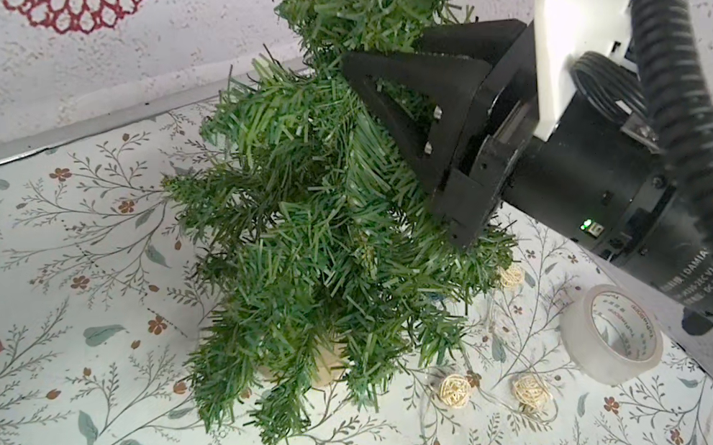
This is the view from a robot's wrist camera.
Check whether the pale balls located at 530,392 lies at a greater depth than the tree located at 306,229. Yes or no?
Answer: Yes
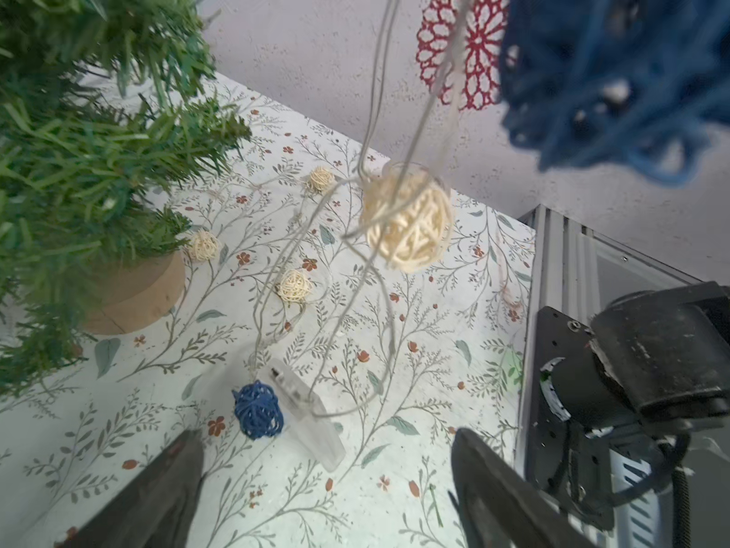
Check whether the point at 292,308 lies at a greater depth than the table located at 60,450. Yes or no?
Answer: Yes
